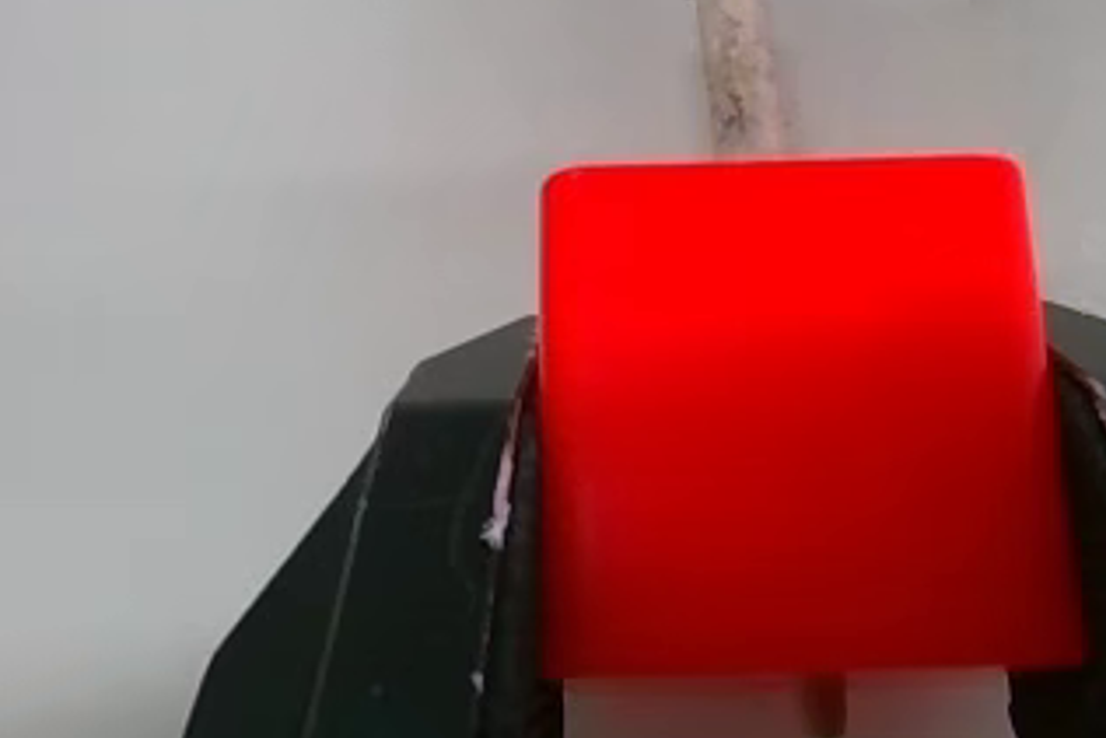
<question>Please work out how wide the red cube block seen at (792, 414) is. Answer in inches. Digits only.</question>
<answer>1.1</answer>
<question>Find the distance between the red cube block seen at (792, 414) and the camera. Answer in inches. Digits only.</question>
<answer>3.0</answer>
